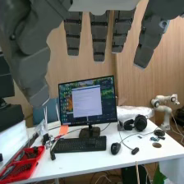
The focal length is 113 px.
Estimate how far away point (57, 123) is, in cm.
144.3
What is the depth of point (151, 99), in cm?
265.7
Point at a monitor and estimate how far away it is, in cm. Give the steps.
Location: (87, 101)
Edges: (60, 108), (115, 104)
Apparent size = sqrt((115 - 60)**2 + (108 - 104)**2) = 55 px
True size ~ 53.6 cm
Distance = focal length * true size / apparent size = 113 * 53.6 / 55 = 110.1 cm
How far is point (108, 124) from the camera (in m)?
1.23
